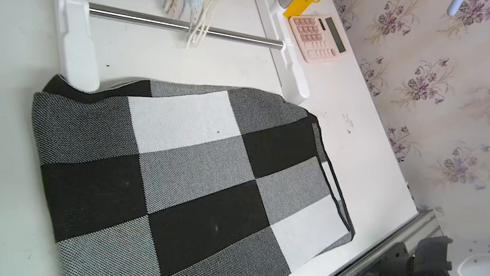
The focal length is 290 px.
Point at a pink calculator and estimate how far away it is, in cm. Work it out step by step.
Position in the image: (315, 31)
Endpoints: (310, 15), (329, 61)
Size in the image = sqrt((329 - 310)^2 + (61 - 15)^2) = 50 px
Actual size ≈ 12.0 cm
Depth = focal length * actual size / size in the image = 290 * 12.0 / 50 = 69.6 cm
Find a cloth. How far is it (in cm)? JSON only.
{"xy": [191, 195], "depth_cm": 39.0}
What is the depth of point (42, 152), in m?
0.297
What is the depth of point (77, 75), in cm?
31.9
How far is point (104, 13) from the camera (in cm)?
39.8
